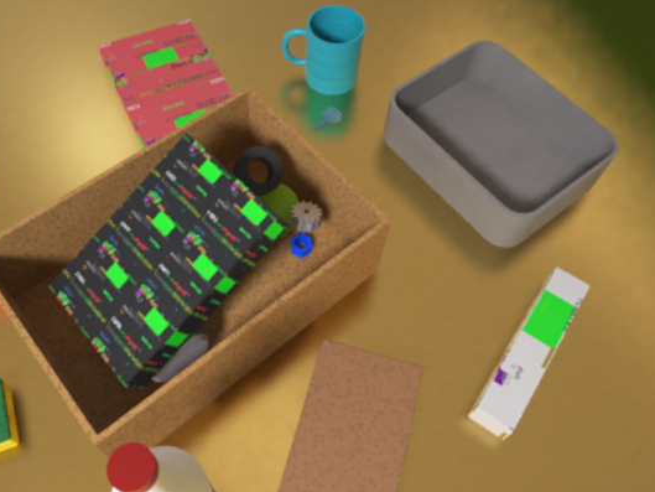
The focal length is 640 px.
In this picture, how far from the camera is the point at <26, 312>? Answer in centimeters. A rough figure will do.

approximately 76 centimetres

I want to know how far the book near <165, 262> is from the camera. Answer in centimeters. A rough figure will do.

approximately 65 centimetres

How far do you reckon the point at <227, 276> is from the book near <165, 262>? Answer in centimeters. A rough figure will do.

approximately 7 centimetres

